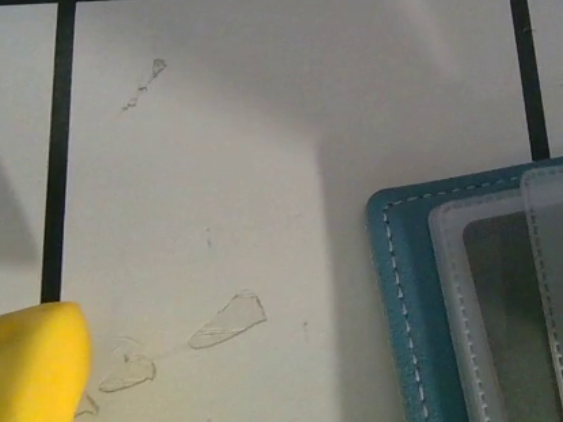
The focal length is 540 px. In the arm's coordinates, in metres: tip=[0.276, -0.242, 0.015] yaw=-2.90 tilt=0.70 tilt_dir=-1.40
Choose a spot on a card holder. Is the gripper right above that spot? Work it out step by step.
Card holder: pixel (406, 323)
Spot straight below the gripper: (349, 325)
Gap right in the image ≈ 0.010 m
Gap up in the image ≈ 0.001 m
Image right, in the arm's axes = (cos(yaw), sin(yaw)) = (cos(-2.90), sin(-2.90)) = (-0.971, -0.239)
Image up, in the arm's axes = (-sin(yaw), cos(yaw)) = (0.239, -0.971)
Move = gap right * image right + gap up * image up = 0.010 * (-0.971, -0.239) + 0.001 * (0.239, -0.971) = (-0.009, -0.003) m
New position = tip + move = (0.276, -0.242) + (-0.009, -0.003) = (0.267, -0.245) m
Distance to move = sqrt((-0.009)^2 + (-0.003)^2) = 0.009 m
Lined up (within 0.02 m)? 0.009 < 0.02, so yes
